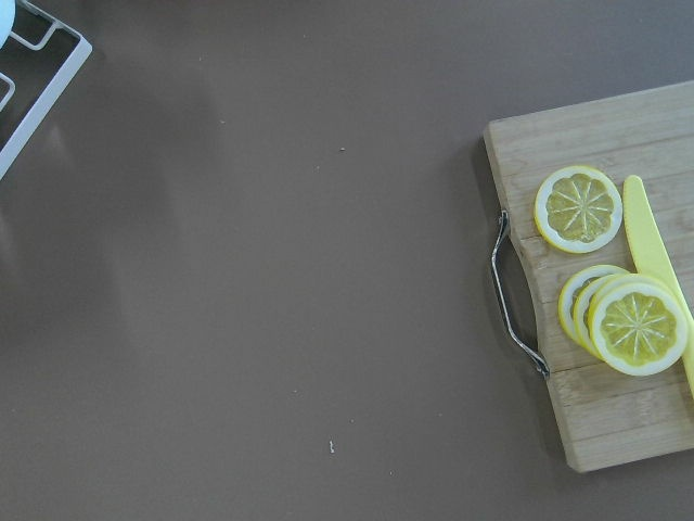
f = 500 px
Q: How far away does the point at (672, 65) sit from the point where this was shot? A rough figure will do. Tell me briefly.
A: 36 cm or so.
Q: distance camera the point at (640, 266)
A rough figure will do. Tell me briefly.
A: The camera is 32 cm from the point at (640, 266).
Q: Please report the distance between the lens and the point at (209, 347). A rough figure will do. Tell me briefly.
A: 34 cm.
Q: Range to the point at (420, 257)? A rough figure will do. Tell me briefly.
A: 35 cm from the camera.
